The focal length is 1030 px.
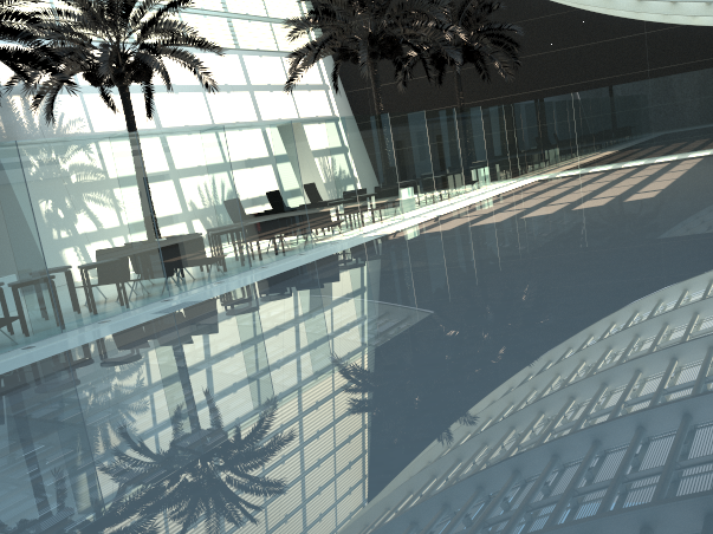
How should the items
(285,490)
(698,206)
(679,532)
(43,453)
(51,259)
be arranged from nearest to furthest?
(679,532) → (285,490) → (43,453) → (51,259) → (698,206)

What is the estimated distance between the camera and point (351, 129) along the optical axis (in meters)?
25.0

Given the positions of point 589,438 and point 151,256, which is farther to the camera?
point 151,256

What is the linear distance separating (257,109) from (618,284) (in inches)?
1004

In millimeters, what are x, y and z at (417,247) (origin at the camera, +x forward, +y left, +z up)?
(19292, -1127, 329)

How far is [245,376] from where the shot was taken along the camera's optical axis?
9.43m

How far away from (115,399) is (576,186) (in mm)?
22515

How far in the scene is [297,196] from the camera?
72.2 feet

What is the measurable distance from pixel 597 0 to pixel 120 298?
68.7ft

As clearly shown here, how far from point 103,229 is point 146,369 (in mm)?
5605

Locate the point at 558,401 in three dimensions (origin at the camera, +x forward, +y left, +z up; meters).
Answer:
(6.76, -1.33, -0.88)

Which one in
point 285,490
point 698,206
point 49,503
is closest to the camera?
point 285,490

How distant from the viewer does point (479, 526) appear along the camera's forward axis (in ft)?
15.4

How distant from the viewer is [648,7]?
31.6 m

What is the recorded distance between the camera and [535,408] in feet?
21.9

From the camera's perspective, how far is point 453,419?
6.71 metres

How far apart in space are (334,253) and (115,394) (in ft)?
38.1

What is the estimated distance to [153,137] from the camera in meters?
17.4

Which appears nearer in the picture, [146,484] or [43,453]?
[146,484]

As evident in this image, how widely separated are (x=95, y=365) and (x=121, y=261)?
15.8 feet

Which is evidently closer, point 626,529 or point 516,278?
point 626,529

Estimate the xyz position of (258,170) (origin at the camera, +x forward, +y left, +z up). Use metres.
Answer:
(20.58, 1.90, 1.81)

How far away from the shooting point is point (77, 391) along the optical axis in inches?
396
